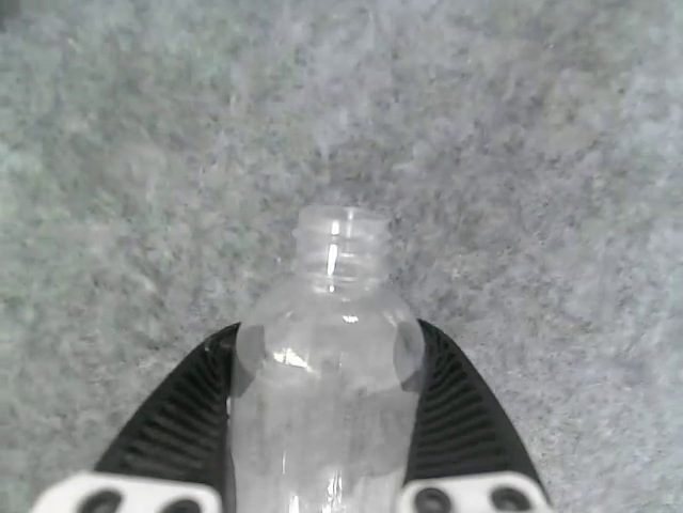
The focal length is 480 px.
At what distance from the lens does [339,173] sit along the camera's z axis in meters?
0.132

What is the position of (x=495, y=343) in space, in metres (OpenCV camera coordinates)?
(0.047, 0.028, 0.156)

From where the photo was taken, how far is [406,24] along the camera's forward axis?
0.125 metres

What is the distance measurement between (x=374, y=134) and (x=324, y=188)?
2.0 cm

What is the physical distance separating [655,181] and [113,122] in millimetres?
156

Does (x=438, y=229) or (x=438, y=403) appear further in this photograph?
(x=438, y=229)

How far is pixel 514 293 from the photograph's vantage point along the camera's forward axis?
0.499 feet

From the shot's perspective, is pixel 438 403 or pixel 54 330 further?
pixel 54 330

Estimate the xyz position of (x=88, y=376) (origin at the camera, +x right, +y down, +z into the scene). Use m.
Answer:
(-0.074, 0.033, 0.136)

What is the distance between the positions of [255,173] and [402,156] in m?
0.041

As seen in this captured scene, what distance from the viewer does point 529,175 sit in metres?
0.142

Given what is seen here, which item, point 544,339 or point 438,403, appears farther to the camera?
point 544,339

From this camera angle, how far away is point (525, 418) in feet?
0.544

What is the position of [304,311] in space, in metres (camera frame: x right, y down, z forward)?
(-0.012, 0.014, 0.121)

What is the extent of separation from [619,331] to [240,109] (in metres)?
0.140

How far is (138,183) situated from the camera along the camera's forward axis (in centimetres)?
12.4

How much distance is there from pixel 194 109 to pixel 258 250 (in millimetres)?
40

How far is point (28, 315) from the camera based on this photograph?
0.422ft

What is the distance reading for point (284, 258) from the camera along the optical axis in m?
0.136

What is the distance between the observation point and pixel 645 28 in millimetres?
135

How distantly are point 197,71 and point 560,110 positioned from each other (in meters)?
0.100
